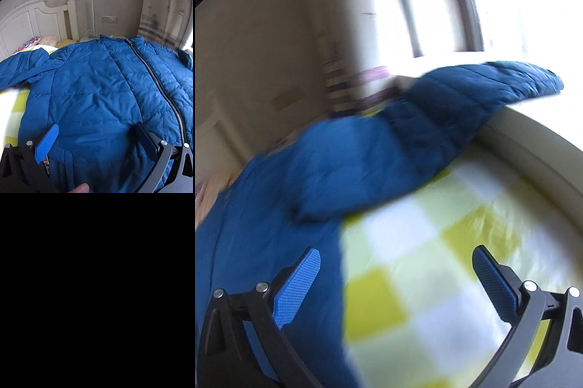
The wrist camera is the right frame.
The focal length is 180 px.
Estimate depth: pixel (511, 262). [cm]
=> Its depth is about 12.8 cm.
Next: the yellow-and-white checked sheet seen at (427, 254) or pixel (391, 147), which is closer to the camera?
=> Going with the yellow-and-white checked sheet seen at (427, 254).
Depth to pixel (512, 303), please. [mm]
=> Roughly 55 mm from the viewpoint.
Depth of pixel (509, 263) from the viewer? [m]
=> Approximately 0.128 m.
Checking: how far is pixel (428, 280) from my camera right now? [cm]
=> Around 14.3 cm.
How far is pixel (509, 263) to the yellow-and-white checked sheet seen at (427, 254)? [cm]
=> About 7.7 cm apart.
